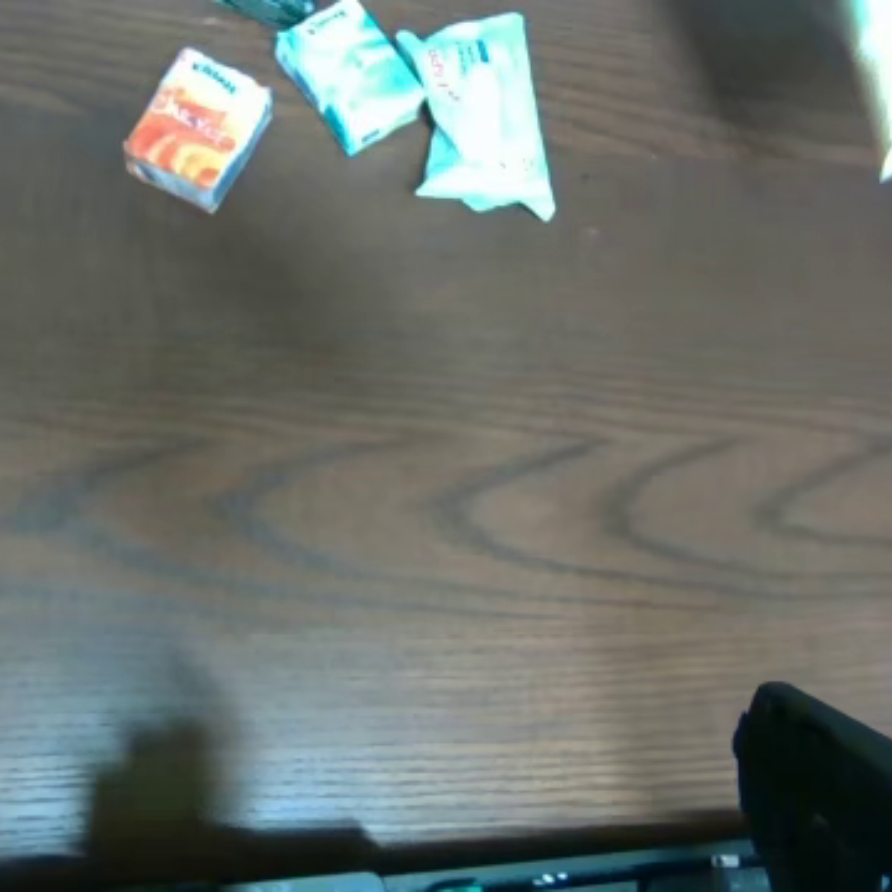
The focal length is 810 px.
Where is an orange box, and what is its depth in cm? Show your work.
Position in the image: (211, 110)
Opposite edges: (164, 187), (234, 70)
Apparent size = sqrt((234 - 164)^2 + (187 - 70)^2) = 136 px
Real size: about 7.5 cm
Distance = focal length * real size / apparent size = 810 * 7.5 / 136 = 44.7 cm
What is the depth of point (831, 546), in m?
0.465
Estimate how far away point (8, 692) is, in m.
0.371
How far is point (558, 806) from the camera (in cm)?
40.6
